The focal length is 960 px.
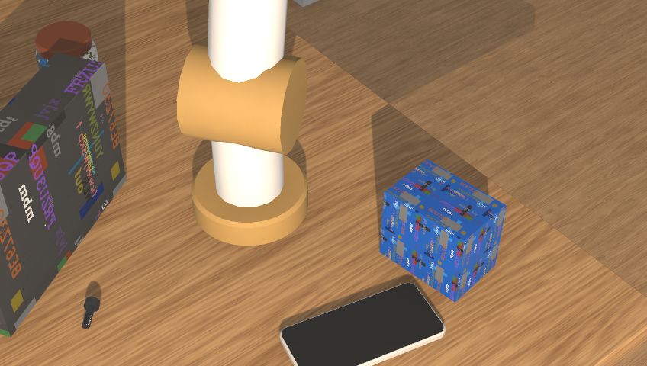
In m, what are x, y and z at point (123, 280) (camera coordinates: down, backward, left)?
(0.100, -0.985, 0.205)

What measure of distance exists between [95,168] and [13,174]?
6.04 inches

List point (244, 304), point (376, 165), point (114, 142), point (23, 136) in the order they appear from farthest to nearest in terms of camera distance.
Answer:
point (376, 165) > point (114, 142) > point (244, 304) > point (23, 136)

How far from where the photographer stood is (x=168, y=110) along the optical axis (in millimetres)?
1187

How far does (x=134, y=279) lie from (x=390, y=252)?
265 millimetres

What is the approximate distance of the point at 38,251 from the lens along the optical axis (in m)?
0.94

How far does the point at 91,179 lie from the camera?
1.01 metres

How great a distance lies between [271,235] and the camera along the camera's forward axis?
1012 mm

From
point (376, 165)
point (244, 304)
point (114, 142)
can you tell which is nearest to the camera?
point (244, 304)

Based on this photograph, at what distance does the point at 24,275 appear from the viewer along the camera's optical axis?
0.93 meters

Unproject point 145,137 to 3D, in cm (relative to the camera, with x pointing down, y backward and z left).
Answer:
(-5.4, -114.8, 21.3)

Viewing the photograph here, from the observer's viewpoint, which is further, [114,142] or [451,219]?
[114,142]

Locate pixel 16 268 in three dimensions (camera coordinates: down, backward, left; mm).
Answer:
(80, -909, 291)

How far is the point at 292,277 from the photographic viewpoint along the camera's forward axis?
0.99 m

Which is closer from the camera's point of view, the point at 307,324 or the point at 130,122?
the point at 307,324

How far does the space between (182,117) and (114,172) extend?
0.545ft

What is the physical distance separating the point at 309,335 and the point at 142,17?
1.988 ft

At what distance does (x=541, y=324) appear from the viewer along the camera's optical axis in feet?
3.11

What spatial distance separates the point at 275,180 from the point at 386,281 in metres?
0.16

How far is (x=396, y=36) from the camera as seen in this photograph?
287.4 centimetres

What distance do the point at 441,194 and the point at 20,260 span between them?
1.349ft

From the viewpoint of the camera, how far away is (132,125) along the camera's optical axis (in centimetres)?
116.5
